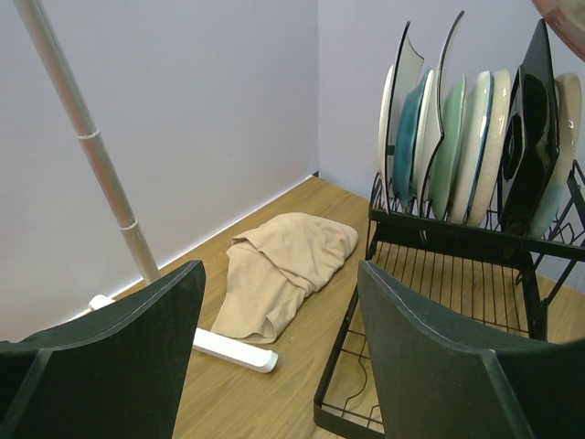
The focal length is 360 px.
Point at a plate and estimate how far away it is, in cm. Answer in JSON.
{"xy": [503, 82], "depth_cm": 39.8}
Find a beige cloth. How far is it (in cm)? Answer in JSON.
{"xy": [285, 260], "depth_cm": 70.8}
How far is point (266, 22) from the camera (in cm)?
71.7
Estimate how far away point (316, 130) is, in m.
0.97
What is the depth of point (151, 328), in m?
0.10
